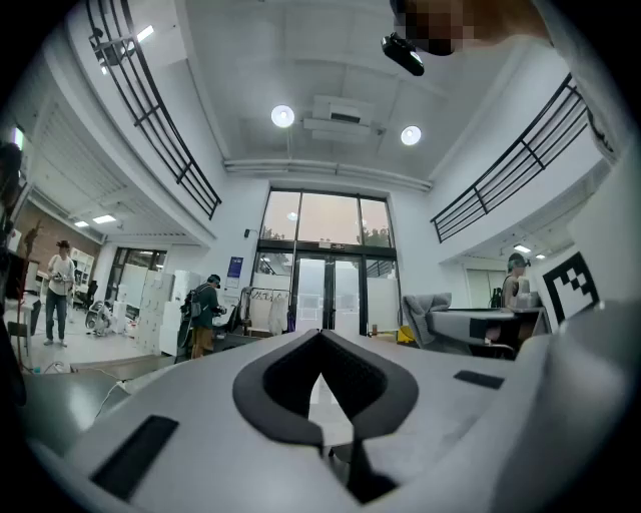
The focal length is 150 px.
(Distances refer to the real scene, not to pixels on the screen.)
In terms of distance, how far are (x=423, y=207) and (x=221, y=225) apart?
5619 millimetres

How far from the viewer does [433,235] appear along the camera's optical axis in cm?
366.0

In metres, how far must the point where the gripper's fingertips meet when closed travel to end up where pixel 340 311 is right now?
3.29

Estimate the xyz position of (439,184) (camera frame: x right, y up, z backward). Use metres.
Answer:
(3.557, 2.108, -3.544)

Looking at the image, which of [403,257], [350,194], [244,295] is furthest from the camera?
[350,194]

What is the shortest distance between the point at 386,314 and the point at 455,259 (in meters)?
2.37

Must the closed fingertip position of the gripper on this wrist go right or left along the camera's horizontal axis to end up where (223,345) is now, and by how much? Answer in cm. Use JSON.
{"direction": "left", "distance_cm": 160.6}

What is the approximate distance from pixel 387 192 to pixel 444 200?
165.8cm

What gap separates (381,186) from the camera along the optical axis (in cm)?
409.1

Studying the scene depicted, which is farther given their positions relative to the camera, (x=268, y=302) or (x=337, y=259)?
(x=337, y=259)

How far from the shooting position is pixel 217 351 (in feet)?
6.71

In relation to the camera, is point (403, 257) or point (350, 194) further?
point (350, 194)

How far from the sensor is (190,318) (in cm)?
181.2

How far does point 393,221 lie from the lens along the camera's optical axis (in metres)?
3.87

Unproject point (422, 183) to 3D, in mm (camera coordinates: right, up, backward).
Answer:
(3170, 2218, -3866)

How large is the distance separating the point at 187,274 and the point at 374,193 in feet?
16.80

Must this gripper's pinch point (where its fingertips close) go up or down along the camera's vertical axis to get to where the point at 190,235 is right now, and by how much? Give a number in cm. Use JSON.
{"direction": "up", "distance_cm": 46.3}

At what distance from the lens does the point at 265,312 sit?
294.5 centimetres

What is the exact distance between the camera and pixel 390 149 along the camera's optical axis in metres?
3.63

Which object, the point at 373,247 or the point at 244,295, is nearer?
the point at 244,295

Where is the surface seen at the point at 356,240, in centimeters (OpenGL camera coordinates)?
(94.6, 38.4, -375.8)

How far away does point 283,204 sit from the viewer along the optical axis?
13.109 feet

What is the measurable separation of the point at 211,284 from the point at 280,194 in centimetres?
302.2

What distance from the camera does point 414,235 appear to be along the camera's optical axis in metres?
3.60

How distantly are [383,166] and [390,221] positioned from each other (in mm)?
1817

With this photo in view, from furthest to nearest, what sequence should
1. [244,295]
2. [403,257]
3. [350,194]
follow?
1. [350,194]
2. [403,257]
3. [244,295]

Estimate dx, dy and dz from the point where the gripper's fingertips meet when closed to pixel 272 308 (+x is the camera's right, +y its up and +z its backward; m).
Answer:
(-0.910, -0.976, -2.738)
